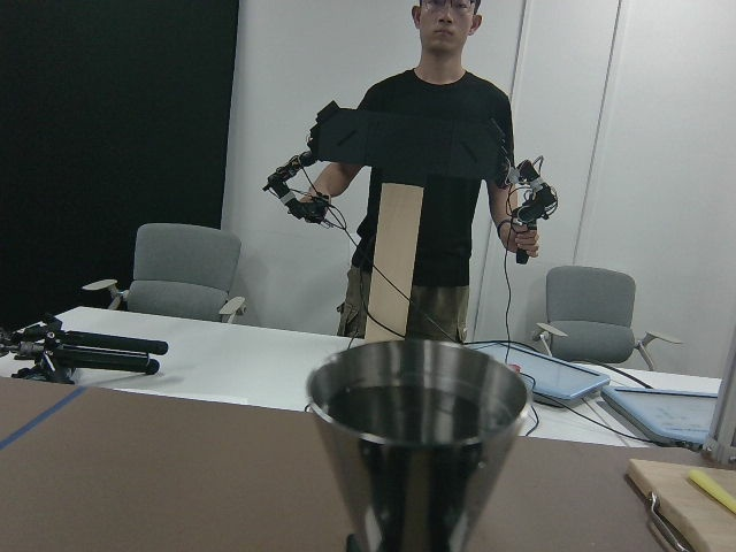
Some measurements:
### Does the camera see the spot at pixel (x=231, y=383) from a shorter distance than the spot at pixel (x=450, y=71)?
Yes

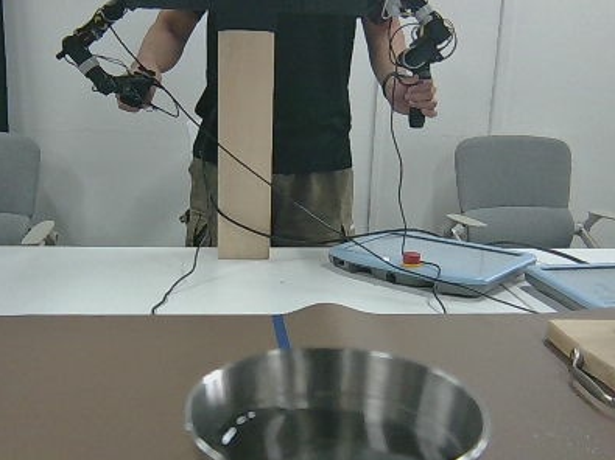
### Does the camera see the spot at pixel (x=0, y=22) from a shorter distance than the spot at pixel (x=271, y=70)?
No

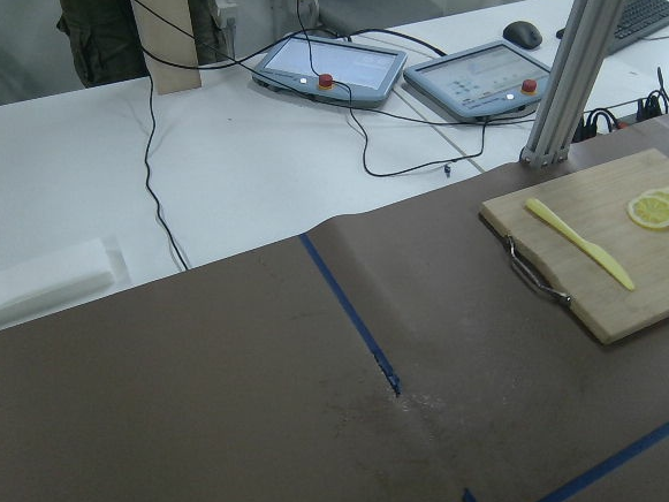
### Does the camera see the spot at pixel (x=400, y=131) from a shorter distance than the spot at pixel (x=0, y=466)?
No

